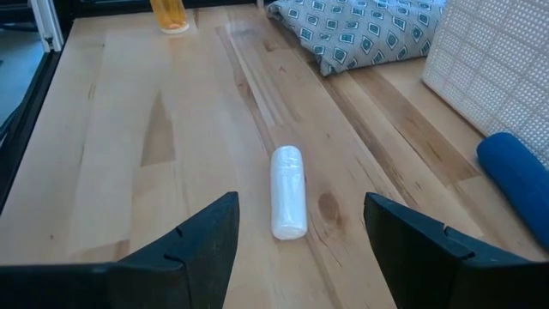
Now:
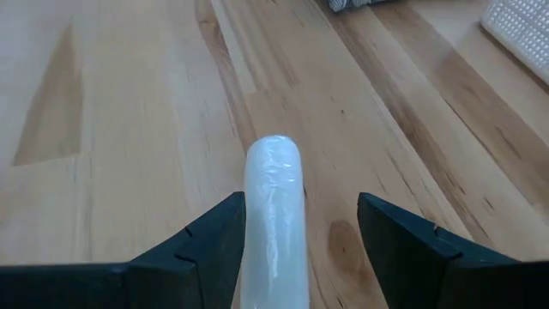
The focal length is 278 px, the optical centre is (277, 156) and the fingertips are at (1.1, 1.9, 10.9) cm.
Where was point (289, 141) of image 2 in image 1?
[295, 148]
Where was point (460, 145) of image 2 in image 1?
[402, 153]
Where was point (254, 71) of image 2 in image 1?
[273, 113]
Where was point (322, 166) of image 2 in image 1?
[316, 166]
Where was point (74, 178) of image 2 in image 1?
[174, 173]
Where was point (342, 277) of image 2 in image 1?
[327, 222]
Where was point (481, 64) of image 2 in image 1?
[420, 105]
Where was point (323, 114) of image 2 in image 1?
[316, 137]
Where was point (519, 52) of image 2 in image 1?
[444, 97]
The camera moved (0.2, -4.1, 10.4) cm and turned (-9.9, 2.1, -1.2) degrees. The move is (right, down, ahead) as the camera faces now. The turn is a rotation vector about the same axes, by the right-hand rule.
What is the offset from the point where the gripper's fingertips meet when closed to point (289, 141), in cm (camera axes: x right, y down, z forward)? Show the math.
Same point in image 1: (295, 148)
Lens distortion: small
Corrected for the turn = (295, 148) rotated by (9.9, -2.1, 1.2) degrees = (286, 100)
Shift in y = 100 - 141 = -41 px
Pixels from centre = 100 - 156 = -56 px
Depth = (focal length * move down - pixels from centre * move ahead) / shift = (278 * (-4.1) - (-56) * 10.4) / (-41) = (-1139.8 - (-582.4)) / (-41) = -557.4 / (-41) = 13.6 cm
Right of the camera = (x - centre x) * depth / focal length = (289 - 277) * 13.6 / 278 = 0.6 cm
Down from the camera = (y - centre y) * depth / focal length = (141 - 156) * 13.6 / 278 = -0.7 cm
From the fingertips = (right, down, depth) - fingertips = (0.6, -0.7, 13.6) - (1.1, 1.9, 10.9) = (-0.5, -2.6, 2.7) cm
Between the fingers? no
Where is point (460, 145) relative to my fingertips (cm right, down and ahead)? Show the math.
Same point in image 1: (402, 153)
Lens distortion: small
Corrected for the turn = (402, 153) rotated by (9.9, -2.1, 1.2) degrees = (392, 107)
Shift in x = 392 - 460 = -68 px
Pixels from centre = 392 - 277 = 115 px
Depth = (focal length * move right - pixels from centre * move ahead) / shift = (278 * 0.2 - 115 * 10.4) / (-68) = (55.6 - 1196) / (-68) = -1140.4 / (-68) = 16.8 cm
Right of the camera = (x - centre x) * depth / focal length = (460 - 277) * 16.8 / 278 = 11.1 cm
Down from the camera = (y - centre y) * depth / focal length = (145 - 156) * 16.8 / 278 = -0.7 cm
From the fingertips = (right, down, depth) - fingertips = (11.1, -0.7, 16.8) - (1.1, 1.9, 10.9) = (10.0, -2.6, 5.9) cm
Between the fingers? no
